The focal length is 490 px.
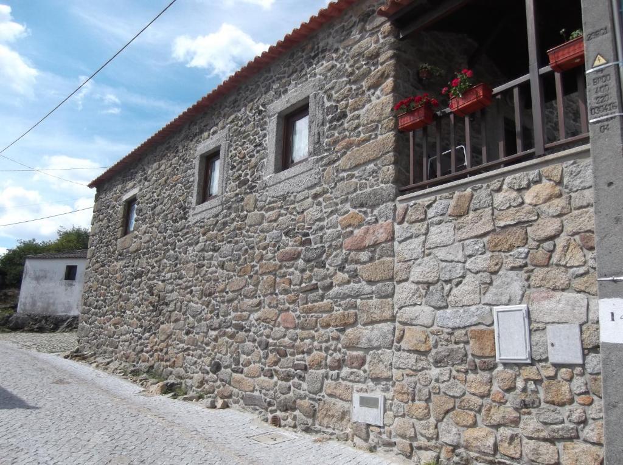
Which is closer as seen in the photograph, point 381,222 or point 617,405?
point 617,405

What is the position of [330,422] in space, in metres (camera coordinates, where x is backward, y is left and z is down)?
(-4.73, -0.18, 1.82)

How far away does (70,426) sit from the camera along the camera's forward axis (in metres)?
4.96

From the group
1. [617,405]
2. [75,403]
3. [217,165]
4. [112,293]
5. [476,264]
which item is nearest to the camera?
[617,405]

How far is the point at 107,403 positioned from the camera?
6121mm

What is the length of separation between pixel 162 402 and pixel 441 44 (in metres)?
5.61

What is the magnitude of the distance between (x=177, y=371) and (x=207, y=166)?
322 centimetres

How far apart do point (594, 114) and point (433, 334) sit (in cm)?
208

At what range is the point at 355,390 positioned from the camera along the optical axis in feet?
14.9

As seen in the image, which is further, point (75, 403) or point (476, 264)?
point (75, 403)

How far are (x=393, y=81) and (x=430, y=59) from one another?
2.69ft

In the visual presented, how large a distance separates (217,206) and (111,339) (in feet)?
14.0

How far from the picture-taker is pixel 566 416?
3152 millimetres

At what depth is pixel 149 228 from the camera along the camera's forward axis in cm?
904

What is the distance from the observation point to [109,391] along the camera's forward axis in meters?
6.93

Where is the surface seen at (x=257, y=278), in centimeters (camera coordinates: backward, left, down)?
(-610, 66, 56)

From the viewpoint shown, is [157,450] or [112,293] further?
[112,293]

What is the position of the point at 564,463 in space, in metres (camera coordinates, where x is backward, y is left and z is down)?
(-3.12, -1.59, 1.46)

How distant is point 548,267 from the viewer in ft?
11.2

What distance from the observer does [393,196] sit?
4594 millimetres

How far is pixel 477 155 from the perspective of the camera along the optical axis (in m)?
5.84

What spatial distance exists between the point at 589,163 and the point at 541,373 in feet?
4.72

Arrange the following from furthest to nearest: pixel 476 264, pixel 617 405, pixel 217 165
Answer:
pixel 217 165 > pixel 476 264 > pixel 617 405
